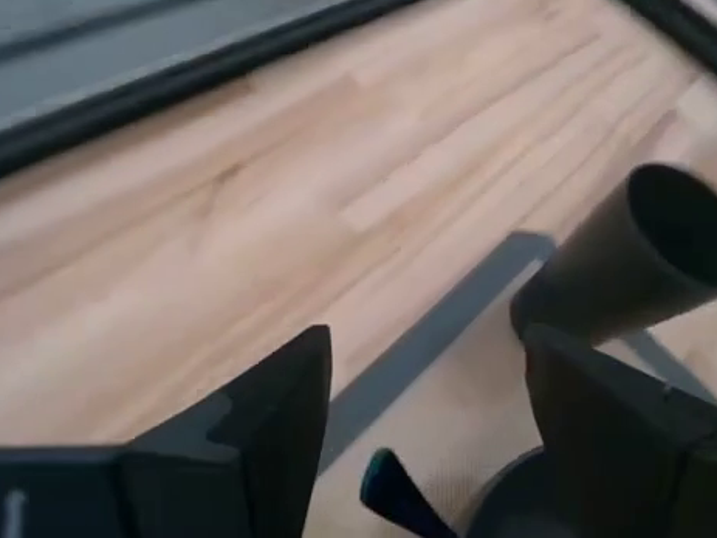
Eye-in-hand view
Measure how far the dark cylinder seen at (x=638, y=261) is from the gripper's fingertips. No need to be exact. Answer in a sentence.
Answer:
The straight-line distance between the gripper tips and the dark cylinder seen at (x=638, y=261) is 168 millimetres.
